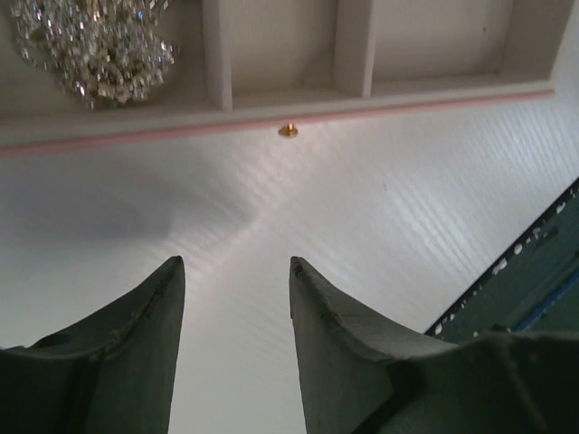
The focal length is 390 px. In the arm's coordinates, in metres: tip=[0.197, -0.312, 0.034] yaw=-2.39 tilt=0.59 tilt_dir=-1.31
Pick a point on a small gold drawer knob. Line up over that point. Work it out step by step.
Small gold drawer knob: pixel (288, 135)
Spot straight below the gripper: (220, 240)
Offset right in the image: about 0.028 m
Offset up in the image: about 0.045 m
Image right, in the arm's axes = (cos(yaw), sin(yaw)) = (cos(-2.39), sin(-2.39)) = (-0.731, -0.683)
Image up, in the arm's axes = (-sin(yaw), cos(yaw)) = (0.683, -0.731)
Move = offset right * image right + offset up * image up = 0.028 * (-0.731, -0.683) + 0.045 * (0.683, -0.731) = (0.010, -0.052) m
New position = tip + move = (0.197, -0.312) + (0.010, -0.052) = (0.207, -0.364) m
Length of the move = sqrt(0.010^2 + (-0.052)^2) = 0.053 m
Lined up before the move (within 0.02 m)? 0.053 >= 0.02, so no
